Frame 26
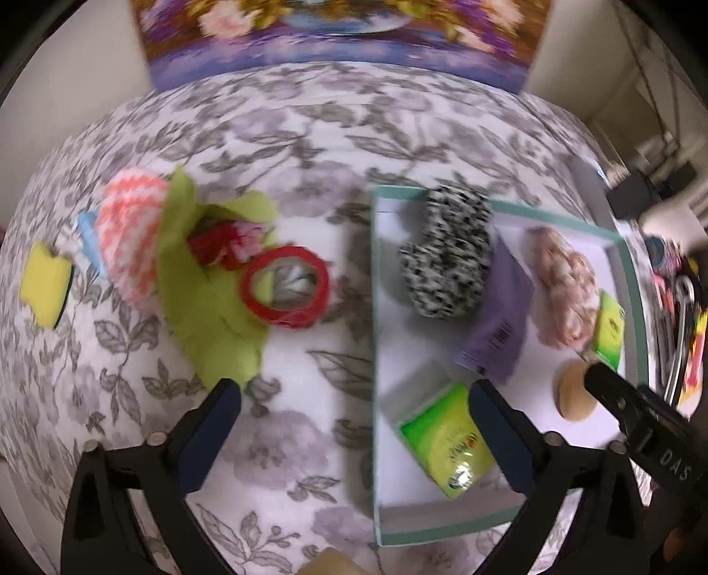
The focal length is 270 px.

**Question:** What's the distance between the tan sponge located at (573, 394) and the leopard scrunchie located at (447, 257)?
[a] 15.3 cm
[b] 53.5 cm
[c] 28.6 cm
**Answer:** a

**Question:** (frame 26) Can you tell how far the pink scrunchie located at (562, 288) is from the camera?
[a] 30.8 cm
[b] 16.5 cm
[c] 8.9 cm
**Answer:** b

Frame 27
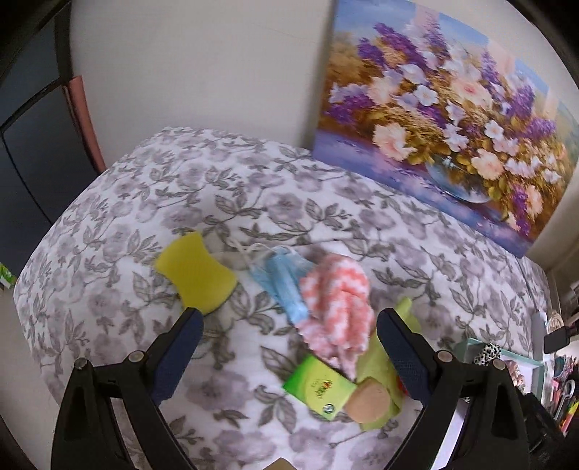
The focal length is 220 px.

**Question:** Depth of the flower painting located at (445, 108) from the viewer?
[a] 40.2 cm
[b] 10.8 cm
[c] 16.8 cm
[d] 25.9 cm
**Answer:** d

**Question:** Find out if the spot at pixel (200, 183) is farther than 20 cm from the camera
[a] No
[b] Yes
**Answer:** b

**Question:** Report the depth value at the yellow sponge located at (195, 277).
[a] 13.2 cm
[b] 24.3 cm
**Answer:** b

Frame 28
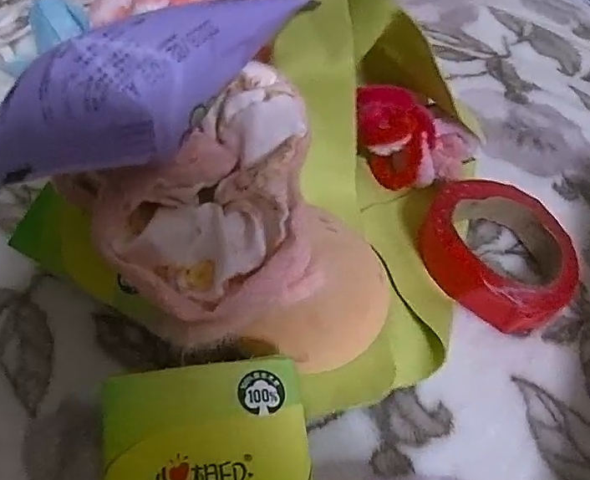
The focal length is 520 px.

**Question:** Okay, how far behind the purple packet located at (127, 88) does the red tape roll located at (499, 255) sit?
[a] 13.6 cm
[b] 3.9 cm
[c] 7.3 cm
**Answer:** c

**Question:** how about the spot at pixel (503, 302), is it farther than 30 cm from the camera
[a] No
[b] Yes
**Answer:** a

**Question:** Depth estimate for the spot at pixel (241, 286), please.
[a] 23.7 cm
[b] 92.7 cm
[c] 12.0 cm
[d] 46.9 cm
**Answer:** c

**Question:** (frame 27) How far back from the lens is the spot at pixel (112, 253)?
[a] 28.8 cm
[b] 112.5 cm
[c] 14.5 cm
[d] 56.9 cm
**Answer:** a

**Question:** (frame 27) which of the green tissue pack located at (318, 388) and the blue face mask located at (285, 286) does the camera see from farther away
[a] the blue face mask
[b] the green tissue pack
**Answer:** a

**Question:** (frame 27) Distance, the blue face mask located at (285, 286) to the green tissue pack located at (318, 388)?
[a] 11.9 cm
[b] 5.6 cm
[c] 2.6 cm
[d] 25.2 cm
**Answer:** a

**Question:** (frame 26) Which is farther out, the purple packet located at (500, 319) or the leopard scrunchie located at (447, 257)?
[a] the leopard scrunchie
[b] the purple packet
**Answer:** a

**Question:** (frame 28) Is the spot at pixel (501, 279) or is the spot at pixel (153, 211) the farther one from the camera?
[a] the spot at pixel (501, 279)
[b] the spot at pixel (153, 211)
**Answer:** a

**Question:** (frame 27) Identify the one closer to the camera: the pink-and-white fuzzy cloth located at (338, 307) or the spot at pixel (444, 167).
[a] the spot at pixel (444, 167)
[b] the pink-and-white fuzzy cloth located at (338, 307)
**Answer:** b

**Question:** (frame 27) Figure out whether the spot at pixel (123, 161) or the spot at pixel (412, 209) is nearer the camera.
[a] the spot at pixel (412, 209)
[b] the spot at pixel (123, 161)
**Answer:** a

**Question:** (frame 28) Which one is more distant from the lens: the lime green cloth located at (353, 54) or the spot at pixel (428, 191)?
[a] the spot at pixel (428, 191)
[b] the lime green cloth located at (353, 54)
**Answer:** a

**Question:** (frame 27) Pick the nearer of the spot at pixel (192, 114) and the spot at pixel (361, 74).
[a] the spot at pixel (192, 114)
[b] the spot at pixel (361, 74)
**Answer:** b

